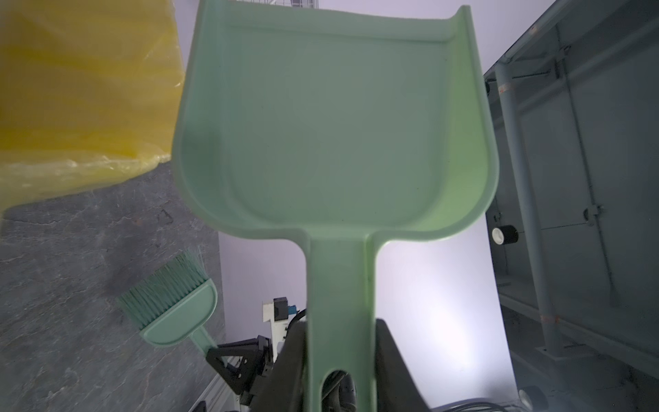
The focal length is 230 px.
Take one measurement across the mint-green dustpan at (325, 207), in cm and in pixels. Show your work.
Physical span ~ 11.7 cm
Edge pixels: (187, 203), (483, 212)
Span in the image = sqrt((483 - 187)**2 + (212 - 203)**2) = 296 px
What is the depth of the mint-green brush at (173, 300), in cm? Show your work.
Physical span ~ 15.2 cm
Edge pixels: (153, 273), (208, 349)
Span in the image = sqrt((208 - 153)**2 + (349 - 273)**2) = 94 px
Depth = focal length * physical span / span in the image = 230 * 15.2 / 94 = 37.2 cm
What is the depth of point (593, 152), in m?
2.151
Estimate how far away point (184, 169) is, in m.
0.094
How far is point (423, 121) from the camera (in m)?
0.129
